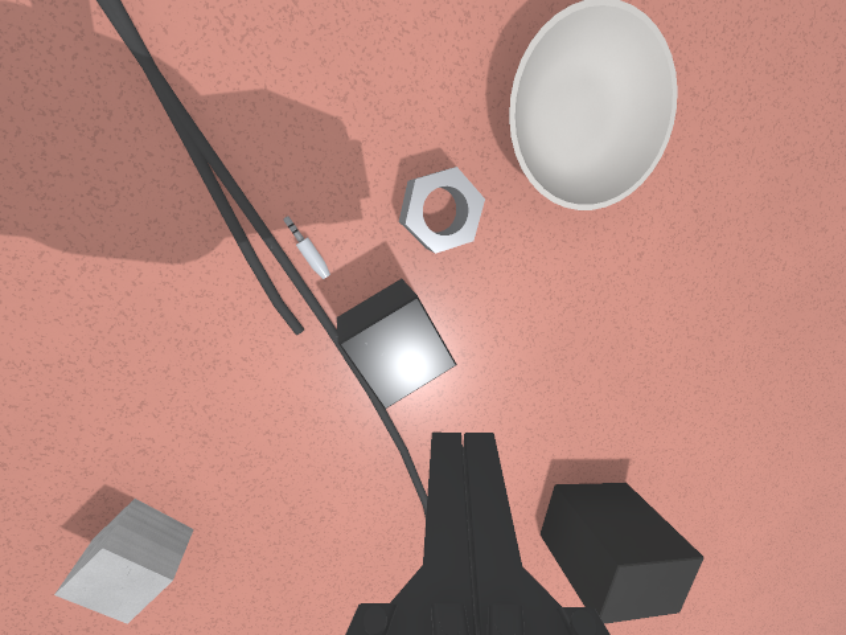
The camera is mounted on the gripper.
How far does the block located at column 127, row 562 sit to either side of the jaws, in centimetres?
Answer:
Left by 16.5cm
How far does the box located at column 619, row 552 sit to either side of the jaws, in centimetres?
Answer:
Right by 11.3cm
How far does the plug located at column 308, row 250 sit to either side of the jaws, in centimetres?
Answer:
Left by 7.3cm
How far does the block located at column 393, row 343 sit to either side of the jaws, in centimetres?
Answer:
Left by 2.8cm
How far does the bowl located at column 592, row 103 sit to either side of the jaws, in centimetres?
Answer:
Right by 8.1cm
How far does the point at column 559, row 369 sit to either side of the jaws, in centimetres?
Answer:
Right by 8.2cm
